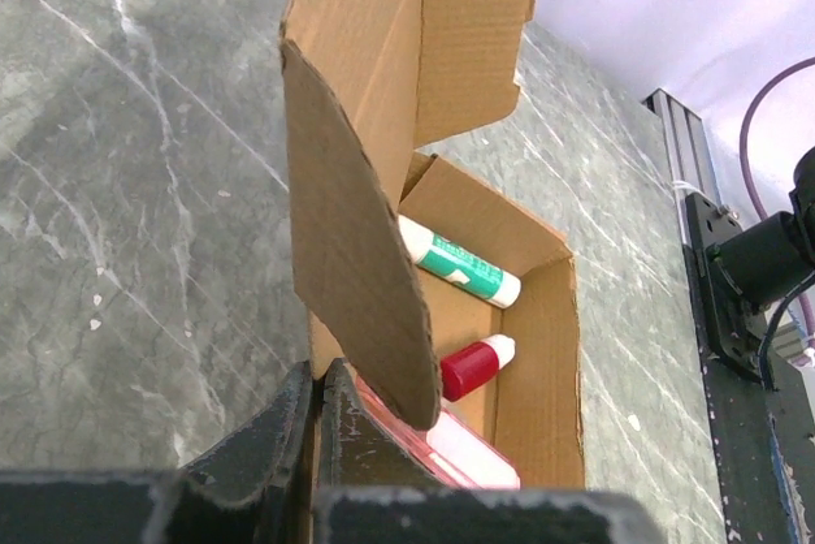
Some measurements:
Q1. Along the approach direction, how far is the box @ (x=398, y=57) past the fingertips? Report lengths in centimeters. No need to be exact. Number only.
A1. 11

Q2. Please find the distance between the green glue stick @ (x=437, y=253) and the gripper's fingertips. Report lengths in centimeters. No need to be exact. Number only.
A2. 16

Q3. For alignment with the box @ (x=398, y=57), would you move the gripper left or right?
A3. right

